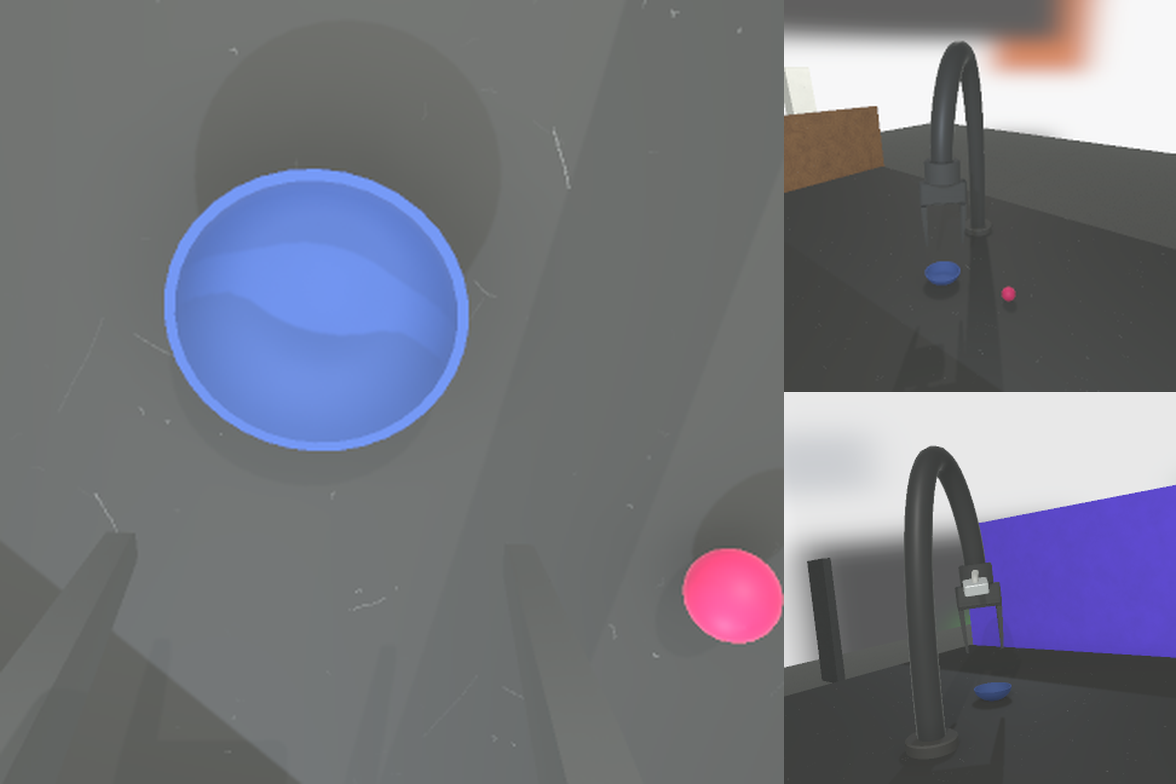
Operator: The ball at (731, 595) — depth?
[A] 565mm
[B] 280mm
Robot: [B] 280mm
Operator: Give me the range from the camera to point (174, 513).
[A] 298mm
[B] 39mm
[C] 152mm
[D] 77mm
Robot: [A] 298mm
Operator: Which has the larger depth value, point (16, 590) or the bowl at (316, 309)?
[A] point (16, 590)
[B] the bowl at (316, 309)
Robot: [A] point (16, 590)
